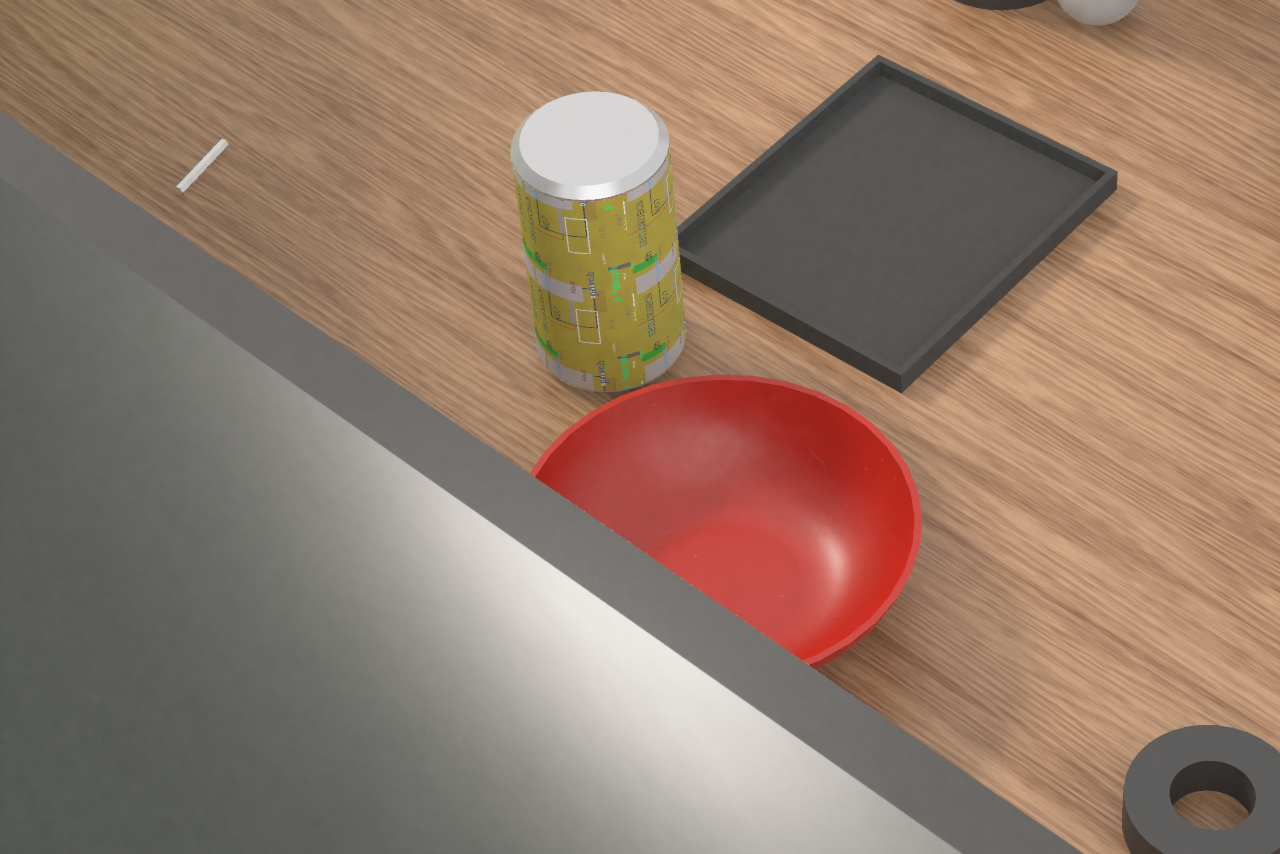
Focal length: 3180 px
Is the can located at (600,240) out past 0.8 m from the camera? True or false? true
Is the tray located at (890,220) out past 3 m from the camera? True or false? false
Is the surface at (1029,262) out past 3 m from the camera? True or false? false
Is the surface at (1062,58) out past 3 m from the camera? True or false? false
Is the surface at (137,120) out past 1 m from the camera? True or false? true
